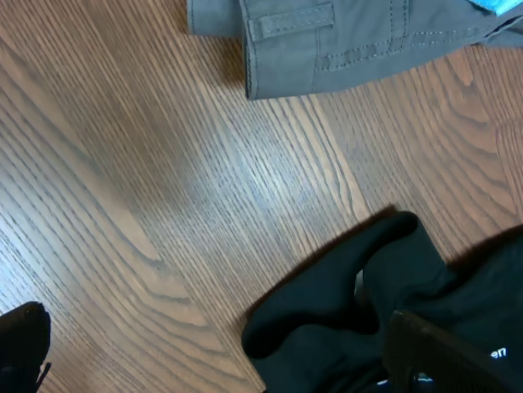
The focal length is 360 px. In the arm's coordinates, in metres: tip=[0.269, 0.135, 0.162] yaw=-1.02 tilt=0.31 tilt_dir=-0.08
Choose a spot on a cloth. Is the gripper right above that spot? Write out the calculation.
Cloth: at (313, 333)
Going straight down, the gripper lands at: (175, 195)
Error right in the image: about 0.106 m
Error up in the image: about -0.110 m
Image right, in the arm's axes = (cos(yaw), sin(yaw)) = (cos(-1.02), sin(-1.02)) = (0.523, -0.852)
Image up, in the arm's axes = (-sin(yaw), cos(yaw)) = (0.852, 0.523)
Move = error right * image right + error up * image up = 0.106 * (0.523, -0.852) + (-0.110) * (0.852, 0.523) = (-0.038, -0.148) m
Goal = tip + move = (0.269, 0.135) + (-0.038, -0.148) = (0.231, -0.013) m
Distance to move = sqrt((-0.038)^2 + (-0.148)^2) = 0.153 m
Lined up (within 0.02 m)? 0.153 >= 0.02, so no
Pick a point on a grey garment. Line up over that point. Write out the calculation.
Grey garment: at (325, 45)
Going straight down, the gripper lands at: (175, 195)
Error right in the image: about 0.077 m
Error up in the image: about 0.095 m
Image right, in the arm's axes = (cos(yaw), sin(yaw)) = (cos(-1.02), sin(-1.02)) = (0.523, -0.852)
Image up, in the arm's axes = (-sin(yaw), cos(yaw)) = (0.852, 0.523)
Move = error right * image right + error up * image up = 0.077 * (0.523, -0.852) + 0.095 * (0.852, 0.523) = (0.121, -0.016) m
Goal = tip + move = (0.269, 0.135) + (0.121, -0.016) = (0.390, 0.119) m
Distance to move = sqrt(0.121^2 + (-0.016)^2) = 0.122 m
Already lined up (within 0.02 m)? 0.122 >= 0.02, so no
